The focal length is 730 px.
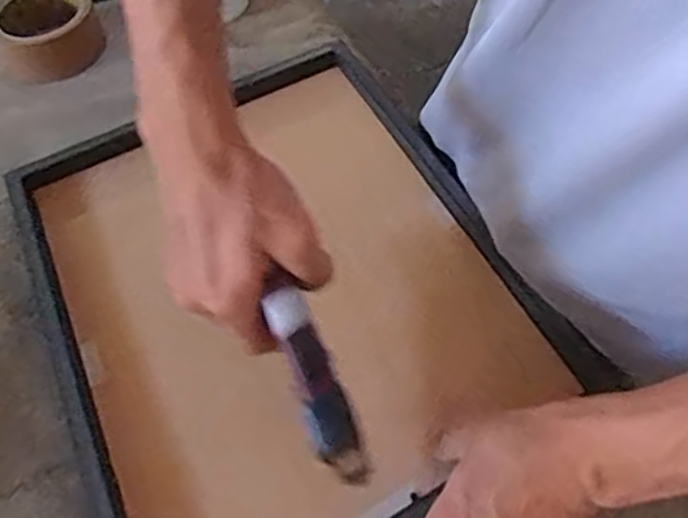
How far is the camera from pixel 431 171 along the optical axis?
587mm

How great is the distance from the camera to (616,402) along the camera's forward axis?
1.153ft

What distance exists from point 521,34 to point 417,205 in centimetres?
28.7

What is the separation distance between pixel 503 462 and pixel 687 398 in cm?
10.0

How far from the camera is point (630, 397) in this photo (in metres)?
0.348

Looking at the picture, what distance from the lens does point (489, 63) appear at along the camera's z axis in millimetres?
345

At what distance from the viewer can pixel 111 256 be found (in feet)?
1.910

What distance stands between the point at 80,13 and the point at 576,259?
54.0 centimetres

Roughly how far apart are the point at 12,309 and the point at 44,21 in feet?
0.942

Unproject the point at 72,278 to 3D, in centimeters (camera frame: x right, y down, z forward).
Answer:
(-20.3, 0.8, 58.1)

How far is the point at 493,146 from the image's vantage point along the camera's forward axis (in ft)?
1.366

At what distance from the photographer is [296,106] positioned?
0.663m

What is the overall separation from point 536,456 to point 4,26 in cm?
60.8

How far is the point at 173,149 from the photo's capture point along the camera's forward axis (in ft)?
1.161

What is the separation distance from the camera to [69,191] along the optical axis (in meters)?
0.619

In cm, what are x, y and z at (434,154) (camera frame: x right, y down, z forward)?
(7.7, -9.0, 59.4)

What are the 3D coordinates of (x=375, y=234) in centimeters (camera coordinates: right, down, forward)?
(2.7, -2.4, 57.5)
